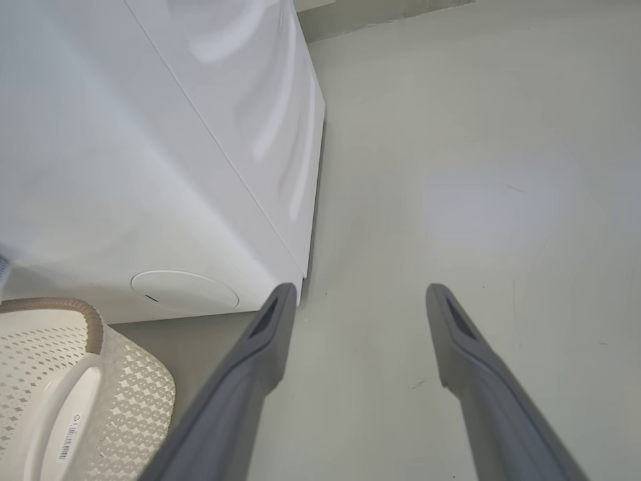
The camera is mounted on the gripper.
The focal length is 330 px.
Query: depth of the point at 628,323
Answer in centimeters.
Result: I'd say 27.2cm.
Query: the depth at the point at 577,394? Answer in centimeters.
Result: It's roughly 26.0cm from the lens.
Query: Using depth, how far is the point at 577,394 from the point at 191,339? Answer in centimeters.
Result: Somewhere around 42.0cm.
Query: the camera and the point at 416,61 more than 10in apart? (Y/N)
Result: Y
